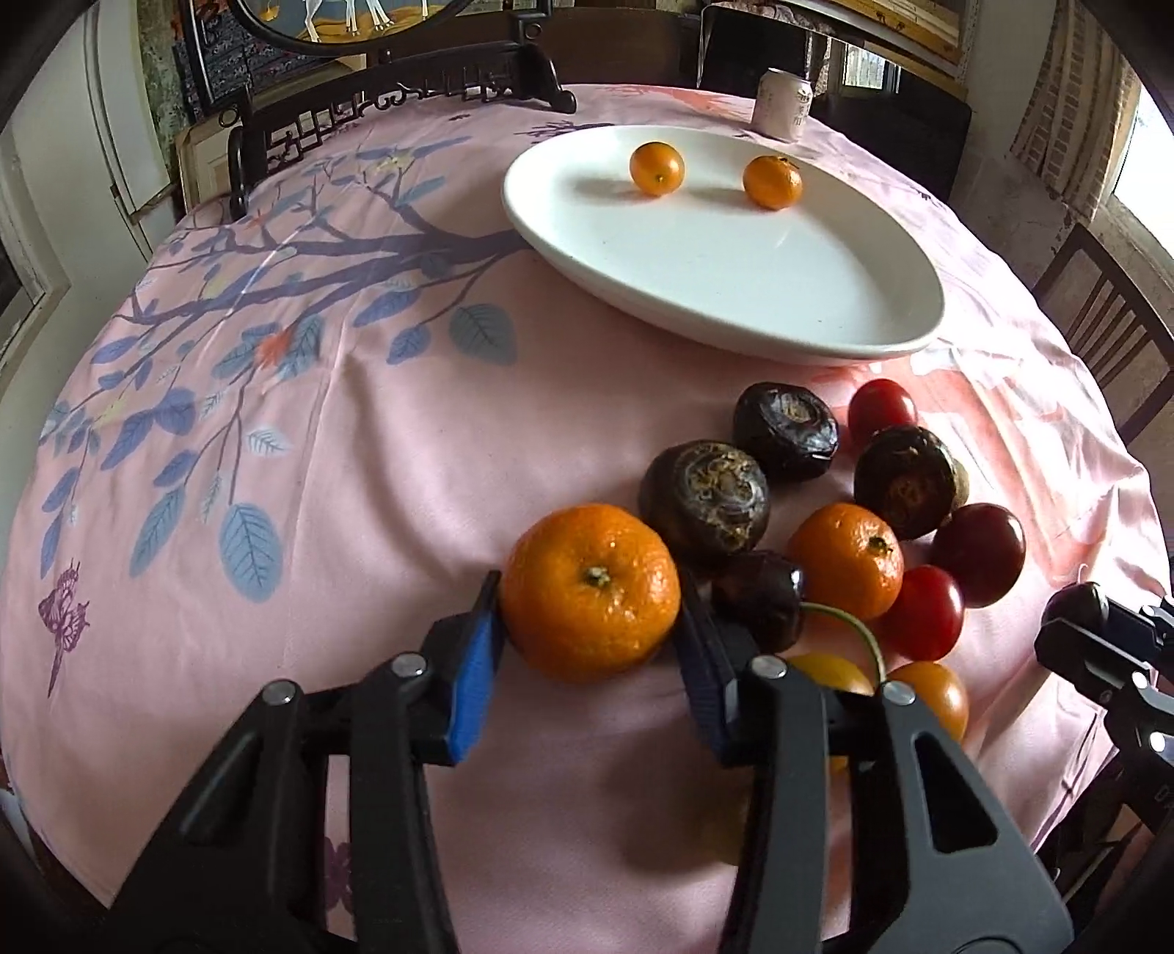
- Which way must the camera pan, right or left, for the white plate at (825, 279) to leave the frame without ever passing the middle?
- Left
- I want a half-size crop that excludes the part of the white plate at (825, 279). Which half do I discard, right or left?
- Right
